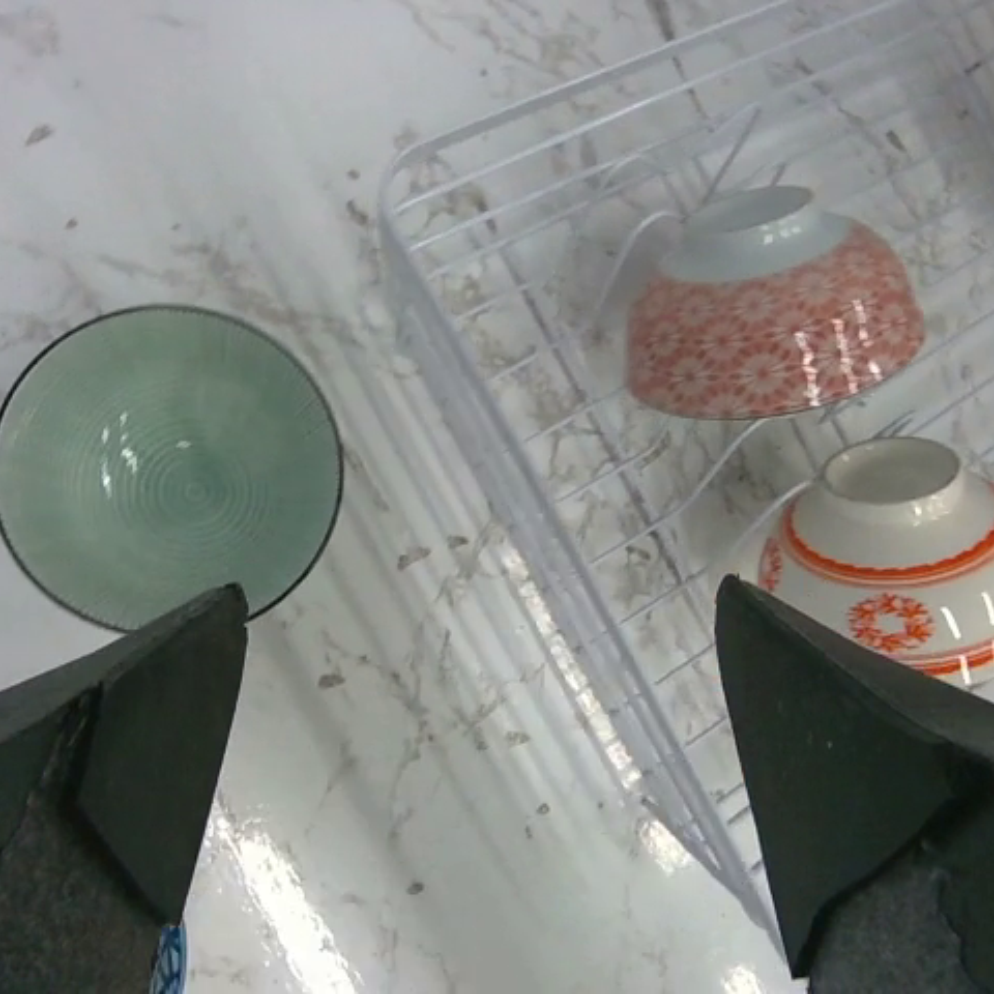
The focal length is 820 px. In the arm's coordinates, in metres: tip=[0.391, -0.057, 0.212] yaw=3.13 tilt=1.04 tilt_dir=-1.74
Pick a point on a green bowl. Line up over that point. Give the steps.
Green bowl: at (166, 454)
Where the gripper would land: (363, 607)
Offset right in the image ~ -0.076 m
Offset up in the image ~ 0.055 m
Image right, in the arm's axes = (cos(yaw), sin(yaw)) = (cos(3.13), sin(3.13)) = (-1.000, 0.012)
Image up, in the arm's axes = (-sin(yaw), cos(yaw)) = (-0.012, -1.000)
Move = offset right * image right + offset up * image up = -0.076 * (-1.000, 0.012) + 0.055 * (-0.012, -1.000) = (0.075, -0.056) m
New position = tip + move = (0.391, -0.057) + (0.075, -0.056) = (0.466, -0.113) m
Distance to move = sqrt(0.075**2 + (-0.056)**2) = 0.094 m
Already lined up (within 0.02 m)? 0.094 >= 0.02, so no
